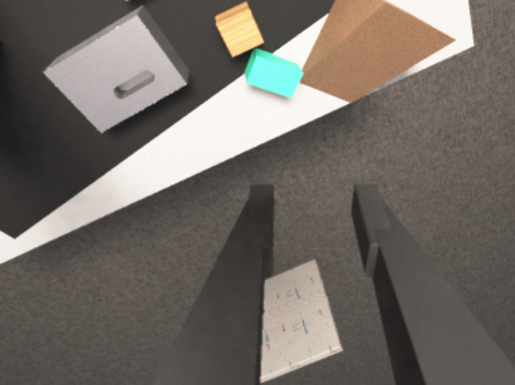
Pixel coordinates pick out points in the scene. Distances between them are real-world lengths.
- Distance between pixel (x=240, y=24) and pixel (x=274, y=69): 6.2 centimeters
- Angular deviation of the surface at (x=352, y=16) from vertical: 0 degrees
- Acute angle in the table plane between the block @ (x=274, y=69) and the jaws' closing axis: 23 degrees
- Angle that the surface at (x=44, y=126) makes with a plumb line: 90 degrees
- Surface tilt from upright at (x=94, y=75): 90 degrees
